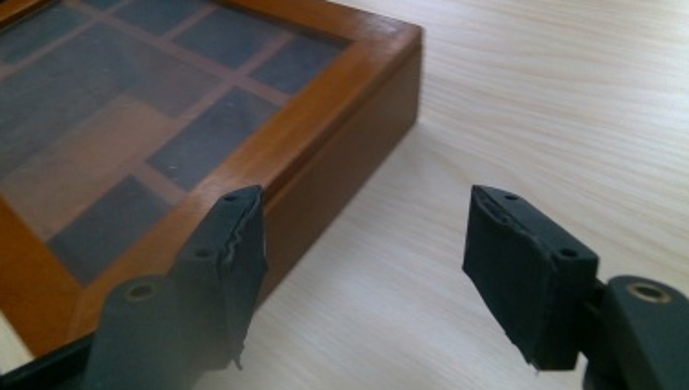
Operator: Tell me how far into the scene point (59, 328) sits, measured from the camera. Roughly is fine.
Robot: Maybe 13 cm.
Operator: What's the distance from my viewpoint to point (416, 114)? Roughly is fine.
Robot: Point (416, 114) sits about 24 cm away.
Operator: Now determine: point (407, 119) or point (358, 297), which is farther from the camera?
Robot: Farther: point (407, 119)
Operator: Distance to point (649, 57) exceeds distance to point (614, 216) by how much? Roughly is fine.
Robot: Close to 6 cm.
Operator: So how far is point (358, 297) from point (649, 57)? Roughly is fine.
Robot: Around 24 cm.
